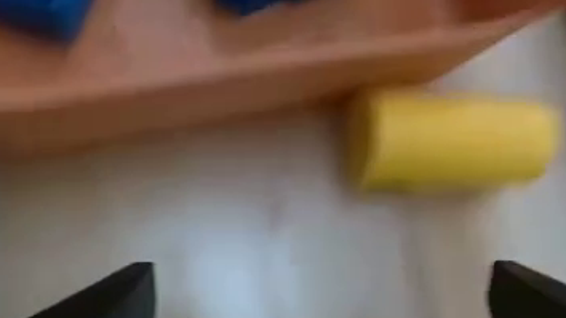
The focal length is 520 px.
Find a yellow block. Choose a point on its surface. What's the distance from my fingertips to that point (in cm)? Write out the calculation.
Where the fingertips would meet: pixel (322, 287), depth ≈ 10.9 cm
Yellow block: pixel (461, 139), depth ≈ 16.5 cm
Forward = object depth − fingertip depth = 16.5 − 10.9 = 5.6 cm
Right of the fingertips ≈ 4.9 cm
Down from the fingertips ≈ -3.7 cm
Distance = √(forward² + right² + down²) = √(5.6² + 4.9² + (-3.7)²) = 8.3 cm
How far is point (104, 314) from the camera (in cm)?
8.1
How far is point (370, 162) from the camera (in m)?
0.165
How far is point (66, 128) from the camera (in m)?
0.139
